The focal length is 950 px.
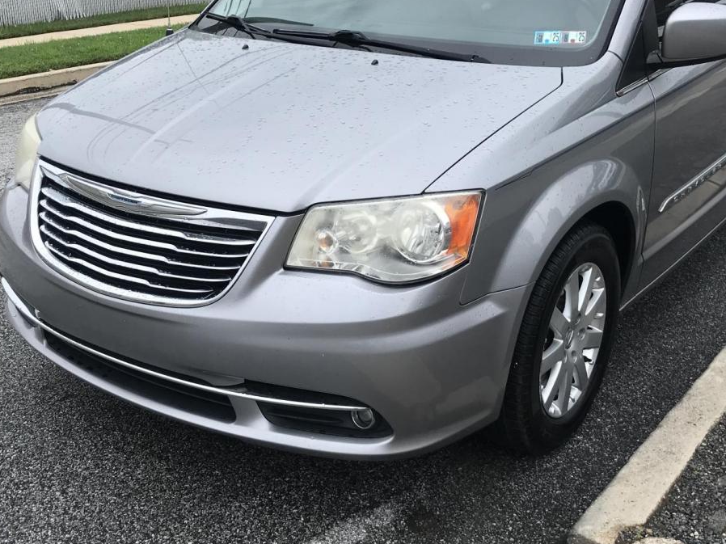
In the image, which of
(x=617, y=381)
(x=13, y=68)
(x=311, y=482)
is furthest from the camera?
(x=13, y=68)

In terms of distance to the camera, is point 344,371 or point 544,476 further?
point 544,476

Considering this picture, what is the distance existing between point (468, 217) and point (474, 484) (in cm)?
95

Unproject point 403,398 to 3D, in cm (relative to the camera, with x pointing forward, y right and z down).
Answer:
(255, 11, 34)

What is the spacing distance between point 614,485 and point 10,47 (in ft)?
36.0

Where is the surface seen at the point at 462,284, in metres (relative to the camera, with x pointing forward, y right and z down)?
(2.56, 0.27, 0.03)

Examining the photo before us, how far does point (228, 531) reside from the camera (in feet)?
9.25

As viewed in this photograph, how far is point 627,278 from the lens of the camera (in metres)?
3.42

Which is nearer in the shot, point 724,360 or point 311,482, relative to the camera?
point 311,482

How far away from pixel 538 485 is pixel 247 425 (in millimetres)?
978

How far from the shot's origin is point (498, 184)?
260 cm

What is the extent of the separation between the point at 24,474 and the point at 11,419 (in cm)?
39

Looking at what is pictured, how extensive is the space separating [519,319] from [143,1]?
15.3 metres

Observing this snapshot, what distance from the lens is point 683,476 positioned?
304 centimetres

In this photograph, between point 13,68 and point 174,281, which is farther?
point 13,68

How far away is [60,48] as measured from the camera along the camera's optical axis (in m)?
11.6

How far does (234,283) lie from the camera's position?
2.55 meters

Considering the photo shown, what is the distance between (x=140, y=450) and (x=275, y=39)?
5.31 ft

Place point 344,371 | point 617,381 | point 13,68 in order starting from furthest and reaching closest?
1. point 13,68
2. point 617,381
3. point 344,371

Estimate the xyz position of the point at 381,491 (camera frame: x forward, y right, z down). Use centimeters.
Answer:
(302, 6, 68)

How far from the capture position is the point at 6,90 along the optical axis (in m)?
9.73

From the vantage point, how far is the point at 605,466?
3.15 m

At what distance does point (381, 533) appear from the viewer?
9.27 feet
